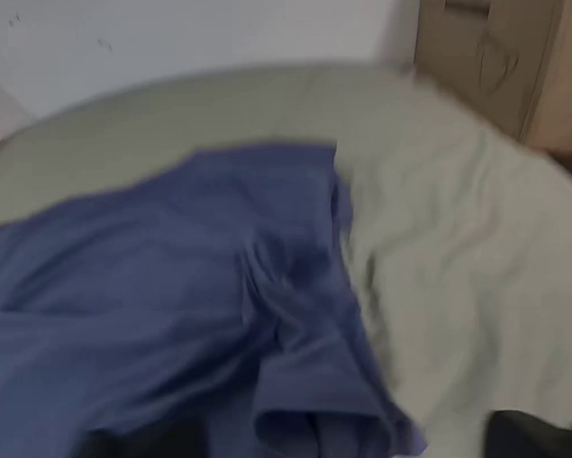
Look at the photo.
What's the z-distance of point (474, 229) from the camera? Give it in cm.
Estimated at 26.5 cm.
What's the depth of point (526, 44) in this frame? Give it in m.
I'd estimate 0.360 m.
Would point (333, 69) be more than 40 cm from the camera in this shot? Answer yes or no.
yes
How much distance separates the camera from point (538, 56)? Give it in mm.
341 mm or so.
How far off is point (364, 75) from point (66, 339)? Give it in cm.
That's roughly 76.7 cm.
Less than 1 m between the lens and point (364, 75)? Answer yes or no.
yes
